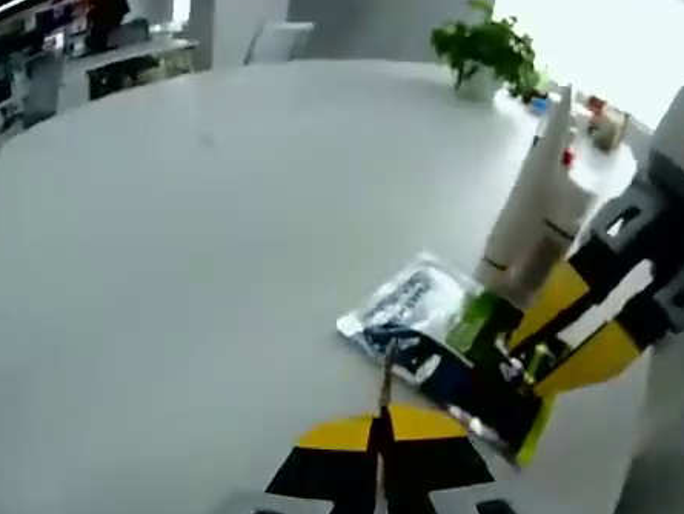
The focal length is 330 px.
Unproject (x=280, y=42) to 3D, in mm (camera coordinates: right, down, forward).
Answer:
(-258, -836, 1065)

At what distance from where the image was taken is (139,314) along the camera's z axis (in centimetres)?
20.5

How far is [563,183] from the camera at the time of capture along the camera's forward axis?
18.6 cm

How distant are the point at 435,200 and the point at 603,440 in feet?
0.996

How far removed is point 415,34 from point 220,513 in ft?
9.655

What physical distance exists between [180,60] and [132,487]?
10.421ft

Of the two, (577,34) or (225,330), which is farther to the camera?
(577,34)

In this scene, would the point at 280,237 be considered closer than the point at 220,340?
No

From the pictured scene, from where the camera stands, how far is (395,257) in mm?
281

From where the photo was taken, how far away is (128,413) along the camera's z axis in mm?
151

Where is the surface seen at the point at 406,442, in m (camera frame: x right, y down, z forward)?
(0.016, 0.049, 0.075)

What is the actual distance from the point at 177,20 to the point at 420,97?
4.251m

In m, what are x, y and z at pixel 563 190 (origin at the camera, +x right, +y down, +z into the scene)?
(0.154, -0.047, 0.187)

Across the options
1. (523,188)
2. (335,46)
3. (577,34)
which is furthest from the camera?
(335,46)

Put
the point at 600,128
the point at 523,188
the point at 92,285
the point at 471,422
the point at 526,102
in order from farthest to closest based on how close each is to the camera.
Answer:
the point at 526,102 → the point at 600,128 → the point at 92,285 → the point at 523,188 → the point at 471,422

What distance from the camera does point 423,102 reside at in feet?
2.425

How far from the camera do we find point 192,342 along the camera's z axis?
19.7 centimetres

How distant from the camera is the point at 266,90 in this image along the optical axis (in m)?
0.670

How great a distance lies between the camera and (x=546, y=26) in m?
1.502

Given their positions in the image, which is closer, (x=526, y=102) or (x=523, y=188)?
(x=523, y=188)

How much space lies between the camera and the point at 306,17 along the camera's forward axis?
267.9 cm

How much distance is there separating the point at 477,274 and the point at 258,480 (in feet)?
0.738

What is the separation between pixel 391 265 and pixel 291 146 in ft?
0.819
